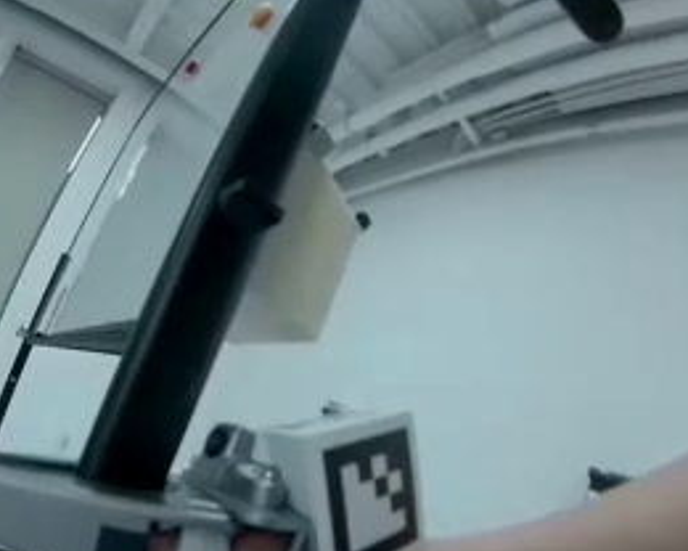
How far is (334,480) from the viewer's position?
139 mm

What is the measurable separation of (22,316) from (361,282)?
1.77 metres

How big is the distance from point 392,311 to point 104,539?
73.46 inches

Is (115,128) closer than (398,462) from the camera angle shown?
No

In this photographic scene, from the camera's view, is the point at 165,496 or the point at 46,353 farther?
the point at 46,353

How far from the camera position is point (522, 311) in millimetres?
1534

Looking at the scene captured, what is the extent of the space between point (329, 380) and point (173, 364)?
183.3 cm

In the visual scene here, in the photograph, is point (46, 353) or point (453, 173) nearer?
point (46, 353)

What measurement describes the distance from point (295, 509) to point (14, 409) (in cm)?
211.0

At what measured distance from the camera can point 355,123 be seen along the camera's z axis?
2.08 meters

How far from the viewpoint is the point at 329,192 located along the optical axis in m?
0.26

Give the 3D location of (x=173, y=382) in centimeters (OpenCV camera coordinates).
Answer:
(-6.4, 4.0, 14.1)

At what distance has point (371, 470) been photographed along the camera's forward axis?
152 millimetres

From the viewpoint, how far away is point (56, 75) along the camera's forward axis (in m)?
2.03

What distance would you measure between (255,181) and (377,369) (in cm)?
168.3

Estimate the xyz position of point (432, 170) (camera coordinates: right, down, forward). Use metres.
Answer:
(0.469, -0.547, 2.296)

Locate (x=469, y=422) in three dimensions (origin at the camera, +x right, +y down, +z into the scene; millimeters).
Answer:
(459, 479, 1399)

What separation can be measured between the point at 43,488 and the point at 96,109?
8.915 ft

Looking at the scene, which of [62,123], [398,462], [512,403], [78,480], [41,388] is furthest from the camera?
[62,123]

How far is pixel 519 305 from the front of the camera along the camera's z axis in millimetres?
1557

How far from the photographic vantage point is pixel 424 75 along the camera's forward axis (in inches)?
76.85

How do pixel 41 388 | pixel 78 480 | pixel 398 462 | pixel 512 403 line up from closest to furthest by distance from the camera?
pixel 78 480 → pixel 398 462 → pixel 512 403 → pixel 41 388

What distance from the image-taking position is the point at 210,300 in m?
0.16
